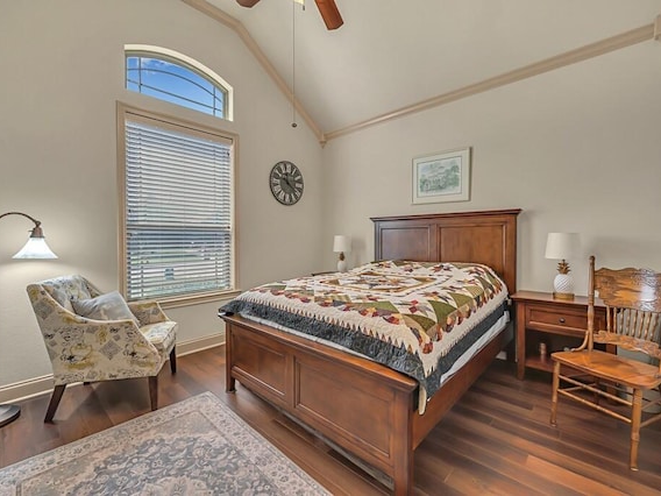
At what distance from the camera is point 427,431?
168cm

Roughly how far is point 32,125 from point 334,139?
357 centimetres

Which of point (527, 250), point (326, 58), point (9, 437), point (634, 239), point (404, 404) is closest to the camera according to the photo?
point (404, 404)

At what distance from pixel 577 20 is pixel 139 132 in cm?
417

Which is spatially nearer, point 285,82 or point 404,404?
point 404,404

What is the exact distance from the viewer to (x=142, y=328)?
268 cm

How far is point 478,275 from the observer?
9.62 ft

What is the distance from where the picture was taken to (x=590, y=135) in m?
2.86

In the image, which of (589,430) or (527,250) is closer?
(589,430)

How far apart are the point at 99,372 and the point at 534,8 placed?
4549 mm

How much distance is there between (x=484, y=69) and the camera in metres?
3.30

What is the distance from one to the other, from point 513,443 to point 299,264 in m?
3.35

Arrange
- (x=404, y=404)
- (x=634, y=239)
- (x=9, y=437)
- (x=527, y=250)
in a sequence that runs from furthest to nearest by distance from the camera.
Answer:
(x=527, y=250) → (x=634, y=239) → (x=9, y=437) → (x=404, y=404)

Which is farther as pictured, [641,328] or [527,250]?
[527,250]

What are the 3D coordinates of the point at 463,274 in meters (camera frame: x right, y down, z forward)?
(1.26, 0.25, 2.96)

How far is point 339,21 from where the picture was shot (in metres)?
2.33

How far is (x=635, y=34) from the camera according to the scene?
2.63m

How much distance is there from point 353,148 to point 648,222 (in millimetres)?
3343

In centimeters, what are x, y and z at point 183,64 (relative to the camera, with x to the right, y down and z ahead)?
(-170, -211, 350)

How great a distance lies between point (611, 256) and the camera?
2.79 meters

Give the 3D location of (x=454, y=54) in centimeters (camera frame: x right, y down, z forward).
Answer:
(130, -205, 328)

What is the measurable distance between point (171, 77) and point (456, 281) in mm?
3663

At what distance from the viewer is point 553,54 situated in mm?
2966
